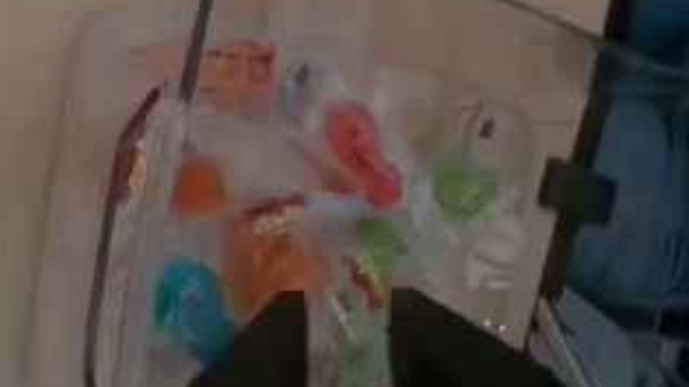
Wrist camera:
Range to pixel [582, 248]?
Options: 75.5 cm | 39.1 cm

39.1 cm

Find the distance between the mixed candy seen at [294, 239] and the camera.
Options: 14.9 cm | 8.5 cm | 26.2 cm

26.2 cm

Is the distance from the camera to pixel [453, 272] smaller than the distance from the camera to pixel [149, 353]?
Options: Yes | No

No

